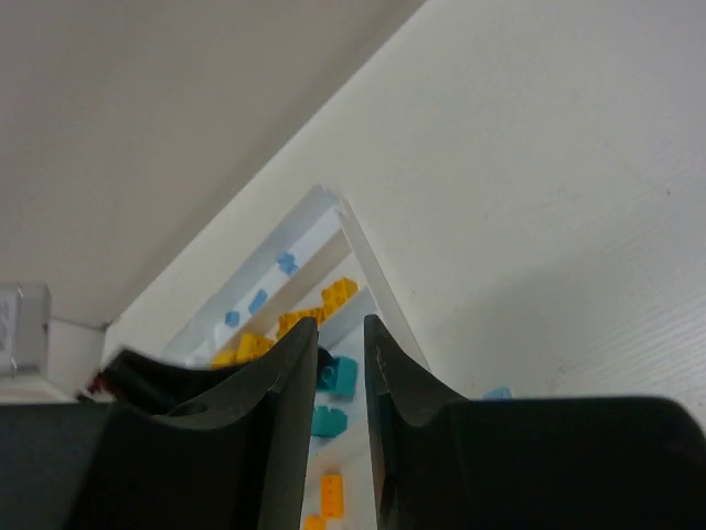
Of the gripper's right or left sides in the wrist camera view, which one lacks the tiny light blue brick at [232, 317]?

right

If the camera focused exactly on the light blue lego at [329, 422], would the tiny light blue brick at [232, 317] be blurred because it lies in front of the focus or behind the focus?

behind the focus

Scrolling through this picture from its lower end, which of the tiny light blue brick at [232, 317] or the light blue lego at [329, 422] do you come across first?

the light blue lego

